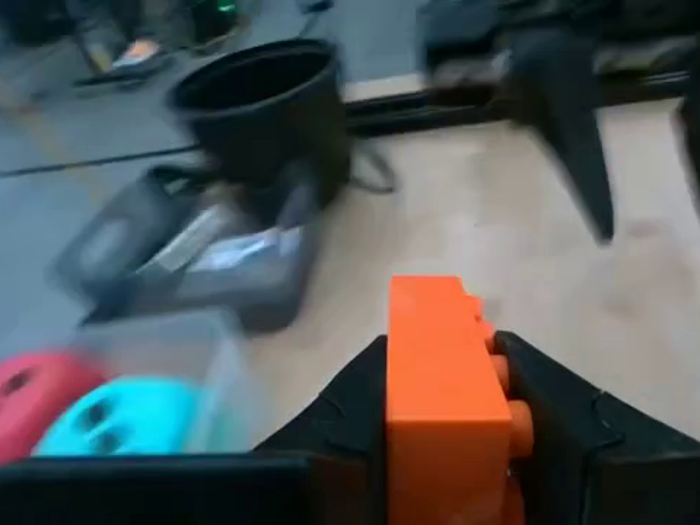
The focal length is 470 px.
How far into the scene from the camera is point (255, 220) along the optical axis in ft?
1.456

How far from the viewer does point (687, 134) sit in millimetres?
185

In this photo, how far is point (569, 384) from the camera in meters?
0.074

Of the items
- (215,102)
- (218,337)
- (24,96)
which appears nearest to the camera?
(218,337)

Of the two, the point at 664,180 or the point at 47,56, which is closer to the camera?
the point at 664,180

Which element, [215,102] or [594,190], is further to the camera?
[215,102]

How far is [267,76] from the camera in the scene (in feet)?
1.680

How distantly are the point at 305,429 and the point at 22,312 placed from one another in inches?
91.08

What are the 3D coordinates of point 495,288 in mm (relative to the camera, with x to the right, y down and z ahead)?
(113, 20, 358)

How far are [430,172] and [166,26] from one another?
13.409 ft

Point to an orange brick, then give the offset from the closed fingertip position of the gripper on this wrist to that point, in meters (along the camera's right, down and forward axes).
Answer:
(439,385), offset (-0.006, 0.000, -0.032)

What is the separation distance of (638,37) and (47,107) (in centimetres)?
461.0

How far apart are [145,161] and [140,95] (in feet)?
3.486

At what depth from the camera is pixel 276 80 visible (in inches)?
20.21

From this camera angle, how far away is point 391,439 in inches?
2.70

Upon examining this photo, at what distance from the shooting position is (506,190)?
44.2 centimetres

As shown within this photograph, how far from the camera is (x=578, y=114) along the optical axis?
17.3 centimetres

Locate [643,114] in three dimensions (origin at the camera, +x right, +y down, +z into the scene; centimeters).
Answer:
(31.2, -15.7, 47.2)
